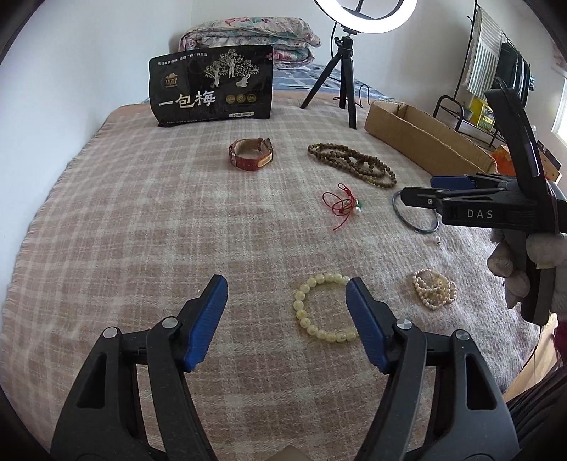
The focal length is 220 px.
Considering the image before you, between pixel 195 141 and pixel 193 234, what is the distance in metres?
0.189

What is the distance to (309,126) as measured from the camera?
0.368 m

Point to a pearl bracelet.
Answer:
[434, 289]

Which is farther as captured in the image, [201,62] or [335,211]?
[201,62]

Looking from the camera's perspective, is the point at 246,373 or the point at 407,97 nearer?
the point at 246,373

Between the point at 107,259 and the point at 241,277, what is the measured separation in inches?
5.49

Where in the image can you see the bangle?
(401, 217)

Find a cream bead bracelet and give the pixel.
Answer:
[302, 314]

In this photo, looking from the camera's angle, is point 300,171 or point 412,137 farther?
point 412,137

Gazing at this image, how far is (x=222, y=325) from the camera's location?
0.142 meters

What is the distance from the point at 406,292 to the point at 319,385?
110mm

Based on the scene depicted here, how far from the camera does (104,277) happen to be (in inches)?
5.81

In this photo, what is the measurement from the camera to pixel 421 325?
0.145 meters

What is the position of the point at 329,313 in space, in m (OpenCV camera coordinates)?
(0.034, 0.068, 0.154)

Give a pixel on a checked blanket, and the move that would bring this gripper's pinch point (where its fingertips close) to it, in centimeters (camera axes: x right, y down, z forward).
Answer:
(142,213), offset (-15.3, -4.6, 7.1)

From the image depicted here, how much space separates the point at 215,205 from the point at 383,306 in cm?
18.4

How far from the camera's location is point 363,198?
0.243m

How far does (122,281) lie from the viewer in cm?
15.0

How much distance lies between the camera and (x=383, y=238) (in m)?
0.205

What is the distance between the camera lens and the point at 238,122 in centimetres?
36.3

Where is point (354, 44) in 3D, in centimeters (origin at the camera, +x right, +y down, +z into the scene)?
(55.6, -142.5, 123.2)
